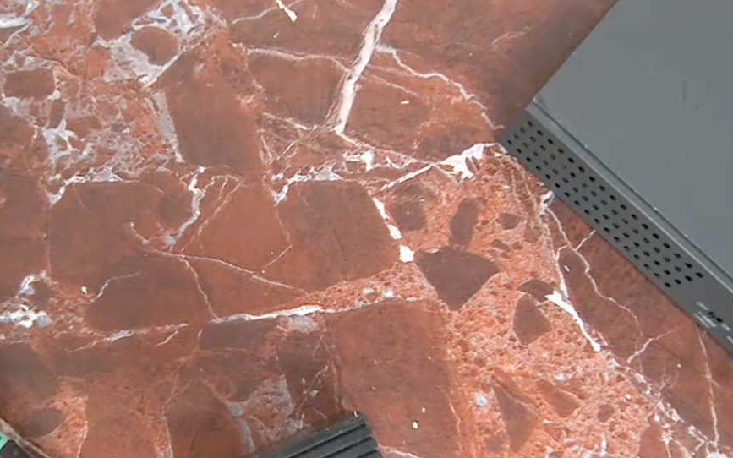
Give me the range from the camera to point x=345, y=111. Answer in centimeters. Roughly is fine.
25
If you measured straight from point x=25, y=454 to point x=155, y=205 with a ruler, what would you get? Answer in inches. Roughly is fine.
4
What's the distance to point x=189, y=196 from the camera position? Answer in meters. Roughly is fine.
0.22
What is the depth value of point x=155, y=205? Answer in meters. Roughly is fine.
0.22
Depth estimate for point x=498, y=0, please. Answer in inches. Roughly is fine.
11
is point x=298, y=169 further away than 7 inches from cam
Yes
